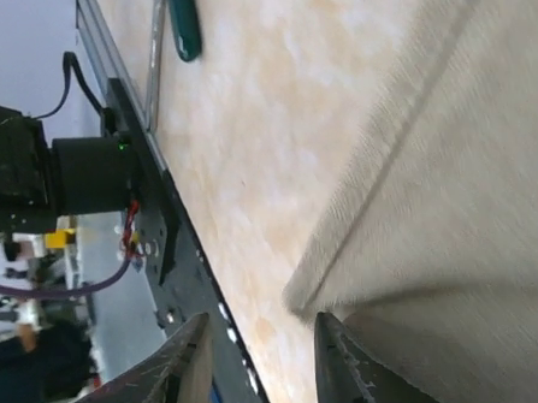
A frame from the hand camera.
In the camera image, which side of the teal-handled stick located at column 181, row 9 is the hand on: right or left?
right

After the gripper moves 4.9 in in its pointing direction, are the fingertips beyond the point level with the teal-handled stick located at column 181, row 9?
no

